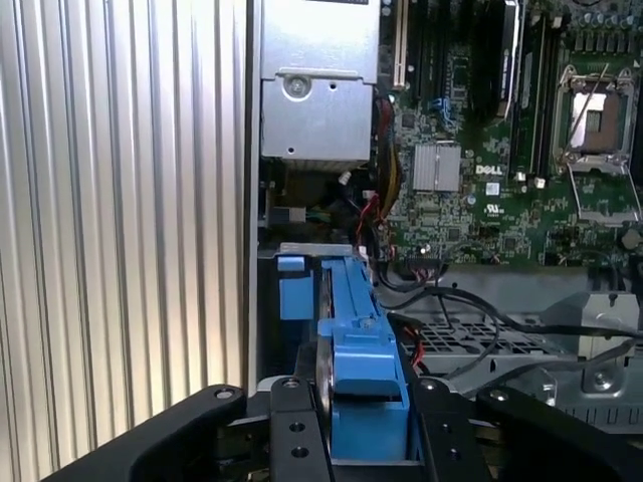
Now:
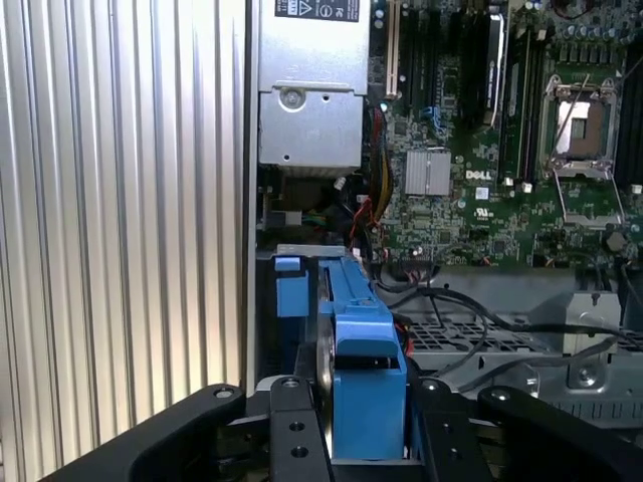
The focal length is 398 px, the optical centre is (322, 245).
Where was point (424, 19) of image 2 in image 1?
[433, 6]
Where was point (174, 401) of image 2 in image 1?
[173, 401]
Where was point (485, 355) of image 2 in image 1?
[497, 358]
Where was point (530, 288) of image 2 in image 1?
[542, 287]
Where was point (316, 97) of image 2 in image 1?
[323, 86]
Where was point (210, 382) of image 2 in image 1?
[210, 381]
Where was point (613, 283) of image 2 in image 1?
[627, 282]
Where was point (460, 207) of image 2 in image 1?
[470, 203]
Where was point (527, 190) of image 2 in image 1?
[540, 185]
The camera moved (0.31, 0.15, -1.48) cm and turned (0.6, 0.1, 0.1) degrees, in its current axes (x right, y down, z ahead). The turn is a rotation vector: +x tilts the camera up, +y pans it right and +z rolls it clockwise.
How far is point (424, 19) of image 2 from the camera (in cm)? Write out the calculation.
Match in image 1: (433, 6)
Lens distortion: small
Corrected for the turn = (433, 6) rotated by (-0.6, -0.1, -0.1) degrees = (431, 12)
Parallax in x = 431 - 424 = 7 px, too small to triangulate
Depth by eye ~ 37.8 cm
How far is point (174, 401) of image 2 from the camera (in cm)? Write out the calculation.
Match in image 1: (173, 401)
Lens distortion: small
Corrected for the turn = (173, 401) rotated by (-0.6, -0.1, -0.1) degrees = (172, 406)
Parallax in y = 406 - 401 = 5 px, too small to triangulate
Depth by eye ~ 43.2 cm
